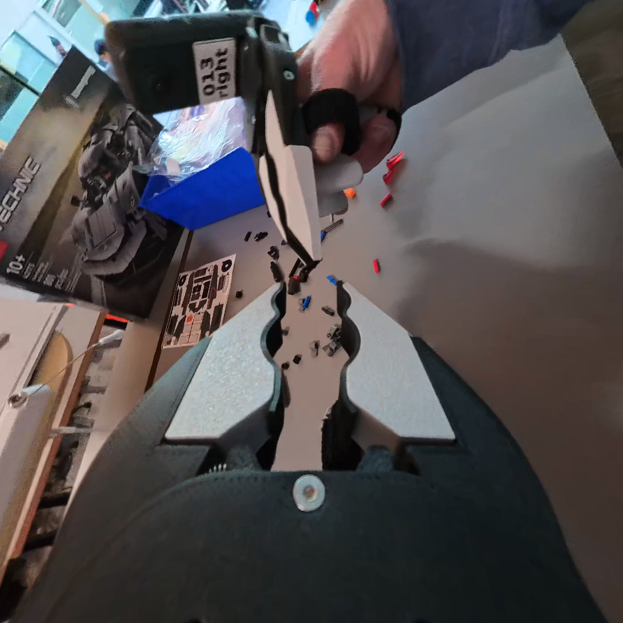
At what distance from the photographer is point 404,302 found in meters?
0.249

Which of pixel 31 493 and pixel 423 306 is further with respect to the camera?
pixel 31 493

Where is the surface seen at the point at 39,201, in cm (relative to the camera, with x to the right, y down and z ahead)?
(-41.4, -16.8, 39.8)

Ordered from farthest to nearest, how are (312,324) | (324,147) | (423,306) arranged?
(312,324), (423,306), (324,147)

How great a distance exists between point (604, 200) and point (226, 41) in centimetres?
28.9

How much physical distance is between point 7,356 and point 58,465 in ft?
9.822

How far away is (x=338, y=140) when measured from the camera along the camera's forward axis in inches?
6.19

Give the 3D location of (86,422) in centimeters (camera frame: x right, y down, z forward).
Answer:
(-189.4, 93.9, 220.3)

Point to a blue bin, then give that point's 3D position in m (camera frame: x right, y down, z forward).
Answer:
(209, 189), at (-0.159, -0.190, 0.407)

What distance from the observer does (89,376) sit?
290.5 centimetres

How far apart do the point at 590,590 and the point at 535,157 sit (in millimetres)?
299

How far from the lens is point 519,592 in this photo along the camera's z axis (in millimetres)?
38

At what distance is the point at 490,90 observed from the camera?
274 mm

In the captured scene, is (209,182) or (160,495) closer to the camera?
(160,495)

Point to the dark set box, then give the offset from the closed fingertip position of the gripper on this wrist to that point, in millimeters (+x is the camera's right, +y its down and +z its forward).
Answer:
(67, 202), offset (-394, -161, 271)

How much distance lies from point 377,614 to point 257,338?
0.071m

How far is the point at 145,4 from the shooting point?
4112mm

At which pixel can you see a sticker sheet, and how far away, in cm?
[200,303], 44.3 cm

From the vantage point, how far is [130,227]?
497 millimetres

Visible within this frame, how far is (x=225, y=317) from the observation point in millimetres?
394
